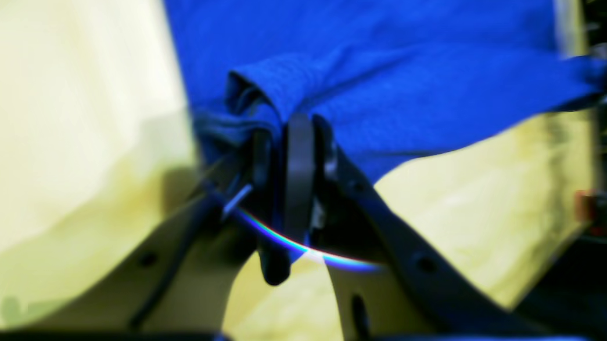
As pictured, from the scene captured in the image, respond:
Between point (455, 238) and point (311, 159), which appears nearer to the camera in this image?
point (311, 159)

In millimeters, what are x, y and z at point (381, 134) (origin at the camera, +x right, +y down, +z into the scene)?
(53, -24, 215)

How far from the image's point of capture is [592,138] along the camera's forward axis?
56.1cm

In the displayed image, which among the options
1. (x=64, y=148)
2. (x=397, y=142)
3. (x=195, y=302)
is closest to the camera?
(x=195, y=302)

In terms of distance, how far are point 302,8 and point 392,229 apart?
0.171 m

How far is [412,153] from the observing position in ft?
0.787

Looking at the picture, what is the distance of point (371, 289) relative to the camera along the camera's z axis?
2.87 inches

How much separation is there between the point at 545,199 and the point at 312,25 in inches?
16.75

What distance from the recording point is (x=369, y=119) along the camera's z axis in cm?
20.8

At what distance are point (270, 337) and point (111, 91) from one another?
0.161m

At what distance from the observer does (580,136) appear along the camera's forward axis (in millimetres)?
523

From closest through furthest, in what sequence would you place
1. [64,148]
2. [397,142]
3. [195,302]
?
[195,302]
[64,148]
[397,142]

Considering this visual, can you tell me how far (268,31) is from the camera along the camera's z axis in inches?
7.23

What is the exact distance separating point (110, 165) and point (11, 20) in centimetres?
6.8

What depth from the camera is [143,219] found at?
14.9cm

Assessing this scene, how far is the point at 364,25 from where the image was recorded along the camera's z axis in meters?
0.221

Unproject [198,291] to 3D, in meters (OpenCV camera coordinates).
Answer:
(-0.024, 0.027, 0.071)

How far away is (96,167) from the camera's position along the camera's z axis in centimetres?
13.8

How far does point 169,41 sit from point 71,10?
0.041 metres

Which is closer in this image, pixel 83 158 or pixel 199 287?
pixel 199 287

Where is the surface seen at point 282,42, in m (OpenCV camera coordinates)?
(-0.013, -0.078, 0.188)

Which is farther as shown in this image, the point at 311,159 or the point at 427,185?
the point at 427,185

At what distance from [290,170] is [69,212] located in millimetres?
106
